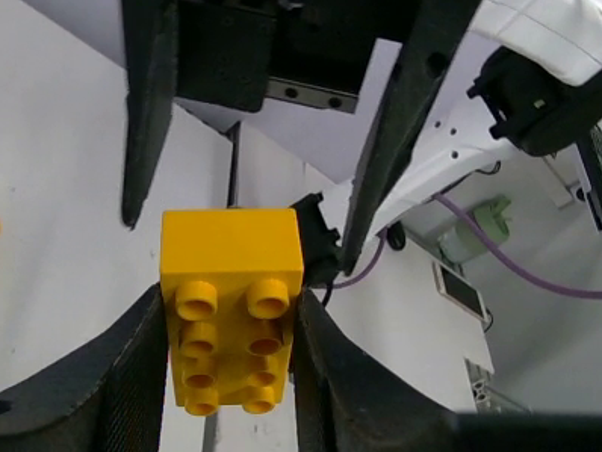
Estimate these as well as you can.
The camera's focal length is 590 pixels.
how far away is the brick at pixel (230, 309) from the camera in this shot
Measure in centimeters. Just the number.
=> 12.5
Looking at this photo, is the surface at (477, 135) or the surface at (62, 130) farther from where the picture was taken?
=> surface at (62, 130)
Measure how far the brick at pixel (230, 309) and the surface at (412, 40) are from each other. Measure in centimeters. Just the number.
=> 12.6
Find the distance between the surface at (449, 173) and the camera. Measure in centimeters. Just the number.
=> 56.5
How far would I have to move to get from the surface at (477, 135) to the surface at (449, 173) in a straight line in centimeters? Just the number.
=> 4.3
